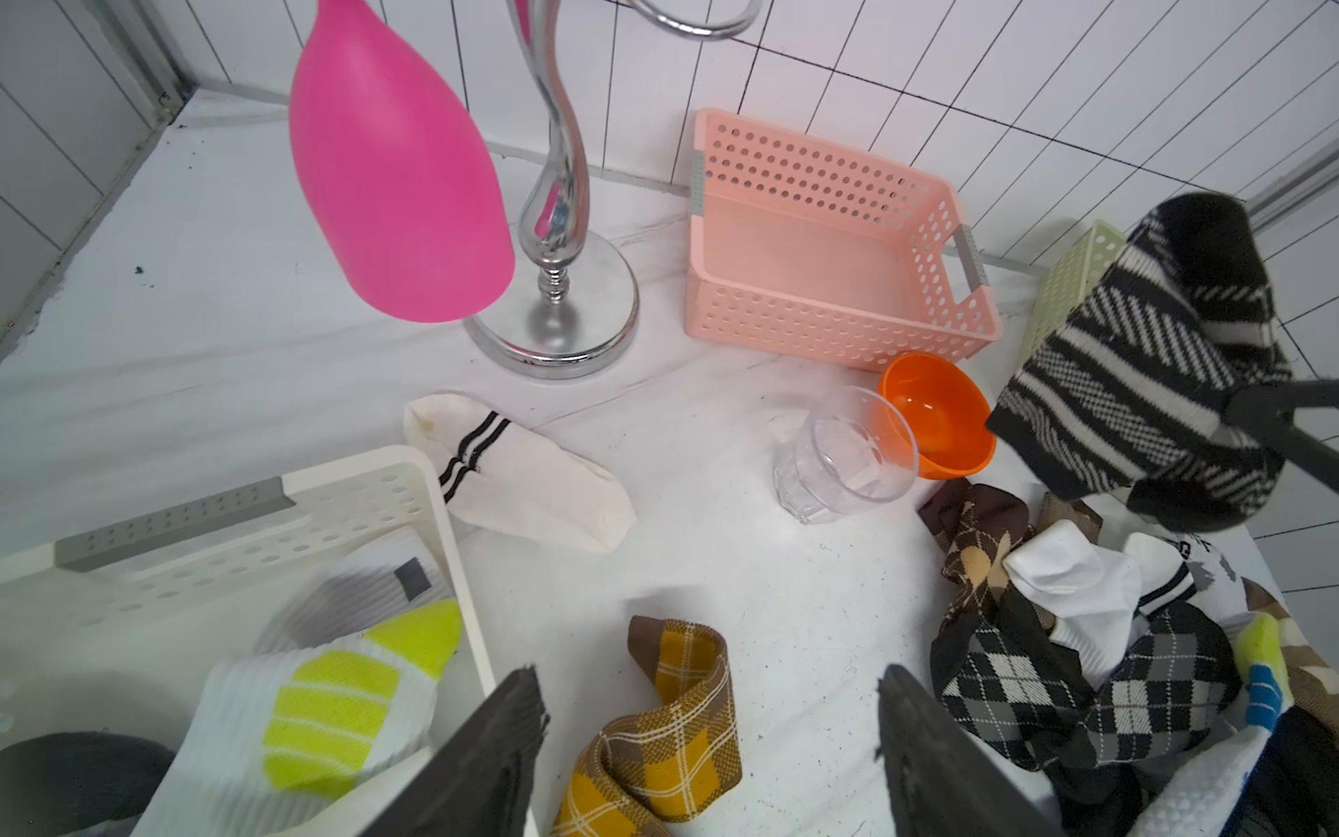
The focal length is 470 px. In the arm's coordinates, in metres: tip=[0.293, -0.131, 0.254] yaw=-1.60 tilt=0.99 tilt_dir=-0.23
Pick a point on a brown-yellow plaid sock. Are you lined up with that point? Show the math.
Brown-yellow plaid sock: at (657, 765)
Where the gripper would land, going straight down: (583, 688)
Offset right in the picture ≈ 0.035 m
Offset up in the picture ≈ -0.033 m
Picture right, in the arm's axes = (cos(yaw), sin(yaw)) = (cos(-1.60), sin(-1.60)) = (-0.029, -1.000)
Picture up, in the arm's axes = (-sin(yaw), cos(yaw)) = (1.000, -0.029)
Move = offset right × picture right + offset up × picture up = 0.035 × (-0.029, -1.000) + (-0.033) × (1.000, -0.029) = (-0.034, -0.034) m
New position = tip + move = (0.293, -0.131) + (-0.034, -0.034) = (0.259, -0.165) m
Length of the move = √((-0.034)² + (-0.034)²) = 0.048 m
Lined up (within 0.02 m)? 0.048 ≥ 0.02, so no
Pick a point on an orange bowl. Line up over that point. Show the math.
Orange bowl: at (927, 388)
Where the gripper would land, going straight down: (583, 688)
Offset right in the picture ≈ 0.287 m
Offset up in the picture ≈ 0.229 m
Picture right, in the arm's axes = (cos(yaw), sin(yaw)) = (cos(-1.60), sin(-1.60)) = (-0.029, -1.000)
Picture up, in the arm's axes = (-sin(yaw), cos(yaw)) = (1.000, -0.029)
Move = offset right × picture right + offset up × picture up = 0.287 × (-0.029, -1.000) + 0.229 × (1.000, -0.029) = (0.221, -0.294) m
New position = tip + move = (0.293, -0.131) + (0.221, -0.294) = (0.514, -0.425) m
Length of the move = √(0.221² + (-0.294)²) = 0.368 m
Lined up to begin with (within 0.02 m)? 0.368 ≥ 0.02, so no
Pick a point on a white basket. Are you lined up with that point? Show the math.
White basket: at (188, 597)
Where the gripper would land, going straight down: (583, 688)
Offset right in the picture ≈ -0.211 m
Offset up in the picture ≈ 0.040 m
Picture right, in the arm's axes = (cos(yaw), sin(yaw)) = (cos(-1.60), sin(-1.60)) = (-0.029, -1.000)
Picture up, in the arm's axes = (-sin(yaw), cos(yaw)) = (1.000, -0.029)
Move = offset right × picture right + offset up × picture up = -0.211 × (-0.029, -1.000) + 0.040 × (1.000, -0.029) = (0.046, 0.210) m
New position = tip + move = (0.293, -0.131) + (0.046, 0.210) = (0.339, 0.079) m
Length of the move = √(0.046² + 0.210²) = 0.215 m
Lined up (within 0.02 m)? 0.215 ≥ 0.02, so no
